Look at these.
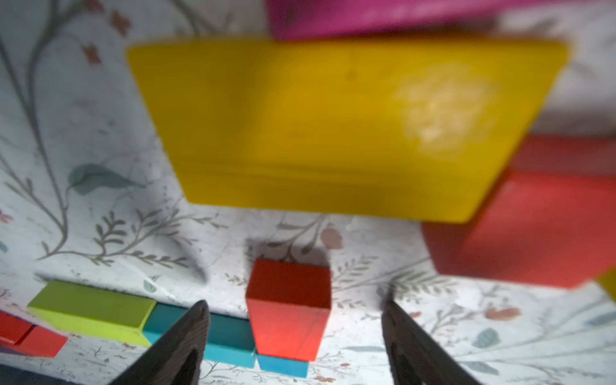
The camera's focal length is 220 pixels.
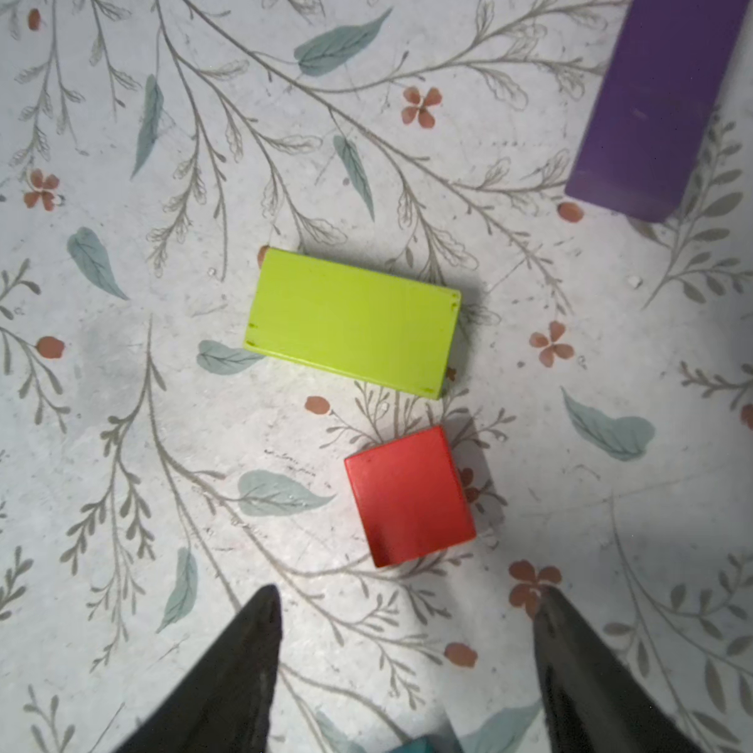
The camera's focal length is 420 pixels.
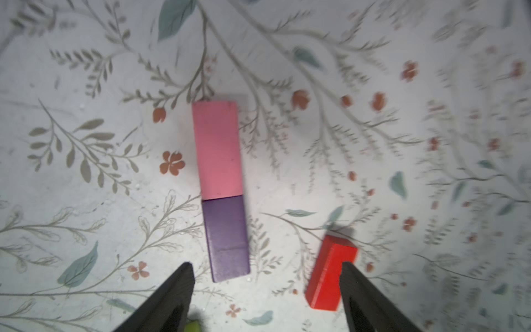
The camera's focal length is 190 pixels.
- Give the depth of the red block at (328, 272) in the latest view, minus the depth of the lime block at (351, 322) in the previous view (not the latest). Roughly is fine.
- 0.04 m
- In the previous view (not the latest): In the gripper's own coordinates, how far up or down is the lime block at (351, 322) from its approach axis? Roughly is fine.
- up by 0.05 m
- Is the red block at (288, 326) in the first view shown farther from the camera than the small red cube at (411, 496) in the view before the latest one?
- no
